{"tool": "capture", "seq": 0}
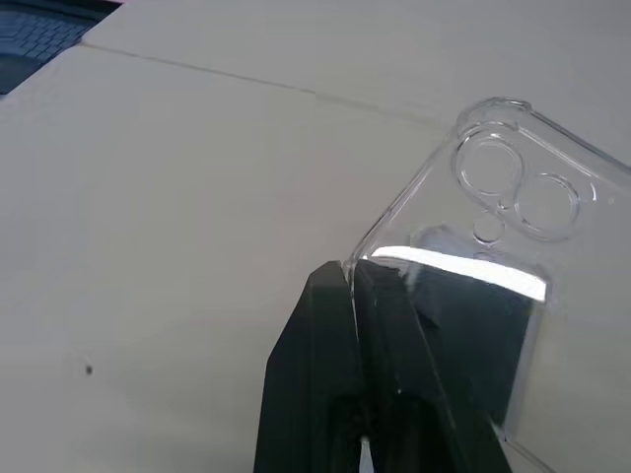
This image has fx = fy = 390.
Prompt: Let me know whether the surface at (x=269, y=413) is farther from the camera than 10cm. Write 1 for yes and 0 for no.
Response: 0

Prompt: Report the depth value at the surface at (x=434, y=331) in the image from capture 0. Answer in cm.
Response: 6.7

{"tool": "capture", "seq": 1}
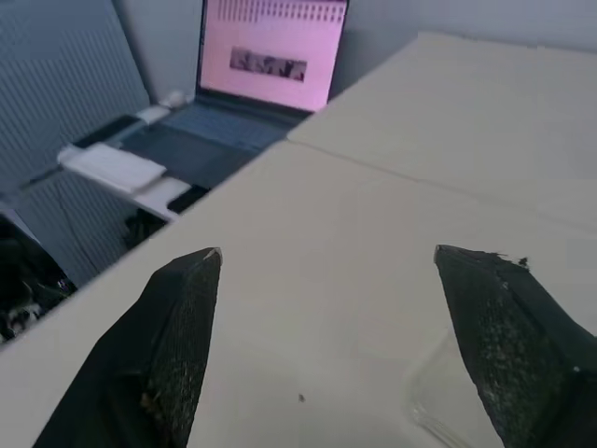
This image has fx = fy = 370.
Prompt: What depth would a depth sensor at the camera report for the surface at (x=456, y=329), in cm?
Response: 9.3

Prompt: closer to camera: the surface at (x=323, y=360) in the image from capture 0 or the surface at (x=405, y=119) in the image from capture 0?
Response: surface at (x=323, y=360) in the image from capture 0

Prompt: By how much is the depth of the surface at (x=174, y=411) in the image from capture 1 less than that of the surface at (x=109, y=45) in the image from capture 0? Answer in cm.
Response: 21.6

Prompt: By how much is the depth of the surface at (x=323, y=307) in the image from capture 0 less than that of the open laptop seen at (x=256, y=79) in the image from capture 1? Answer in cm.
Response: 72.2

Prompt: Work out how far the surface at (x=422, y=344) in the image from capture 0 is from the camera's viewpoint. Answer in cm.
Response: 6.2

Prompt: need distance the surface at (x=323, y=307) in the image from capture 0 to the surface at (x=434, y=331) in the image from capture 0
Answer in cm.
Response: 2.0

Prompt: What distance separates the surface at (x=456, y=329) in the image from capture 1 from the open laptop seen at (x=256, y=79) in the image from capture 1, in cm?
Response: 79.1

